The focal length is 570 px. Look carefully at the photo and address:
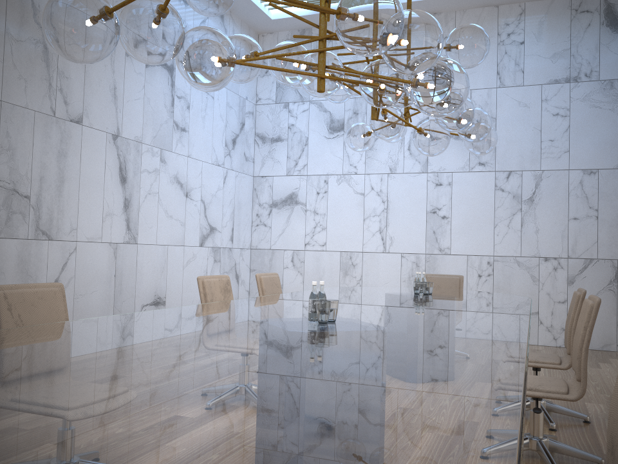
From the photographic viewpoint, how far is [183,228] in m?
7.94

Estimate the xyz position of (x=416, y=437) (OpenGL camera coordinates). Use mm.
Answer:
(214, -411, -1138)

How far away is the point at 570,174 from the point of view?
316 inches

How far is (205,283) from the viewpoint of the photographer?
4.48 meters

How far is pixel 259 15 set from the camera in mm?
9174

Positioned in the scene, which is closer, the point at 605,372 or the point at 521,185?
the point at 605,372

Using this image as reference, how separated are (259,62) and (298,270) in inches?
250

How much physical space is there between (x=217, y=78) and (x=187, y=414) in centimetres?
181

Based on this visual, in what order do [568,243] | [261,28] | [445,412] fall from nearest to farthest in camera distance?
1. [445,412]
2. [568,243]
3. [261,28]

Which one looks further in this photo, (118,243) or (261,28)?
(261,28)

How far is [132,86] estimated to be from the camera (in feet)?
22.7

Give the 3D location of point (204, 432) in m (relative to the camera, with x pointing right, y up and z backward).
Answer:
(-0.21, -0.40, -1.13)

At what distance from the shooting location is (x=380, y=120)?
14.6 feet

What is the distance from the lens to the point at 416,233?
28.8 feet

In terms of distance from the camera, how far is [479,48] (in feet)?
11.8

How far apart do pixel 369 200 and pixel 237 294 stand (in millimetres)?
2658

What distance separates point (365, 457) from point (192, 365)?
35.4 inches

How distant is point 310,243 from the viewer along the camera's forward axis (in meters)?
9.43

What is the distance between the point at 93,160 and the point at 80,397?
5.41 m

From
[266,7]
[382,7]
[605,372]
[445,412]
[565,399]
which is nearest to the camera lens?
[445,412]

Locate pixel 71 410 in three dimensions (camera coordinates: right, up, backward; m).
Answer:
(-0.52, -0.39, -1.27)

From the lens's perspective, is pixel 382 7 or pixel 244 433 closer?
pixel 244 433

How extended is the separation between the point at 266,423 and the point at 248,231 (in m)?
8.61
